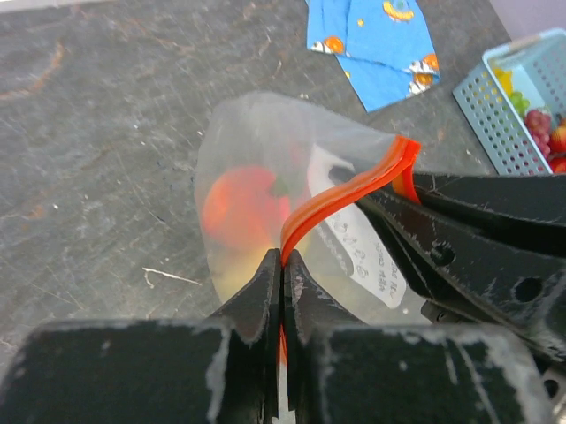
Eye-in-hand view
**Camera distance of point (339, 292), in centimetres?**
45.1 cm

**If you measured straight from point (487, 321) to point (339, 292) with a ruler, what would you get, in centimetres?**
34.8 cm

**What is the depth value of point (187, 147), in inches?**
17.6 in

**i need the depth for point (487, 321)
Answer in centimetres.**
11.0 cm

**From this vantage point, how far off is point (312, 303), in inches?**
3.5 in

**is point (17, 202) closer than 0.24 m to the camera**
no

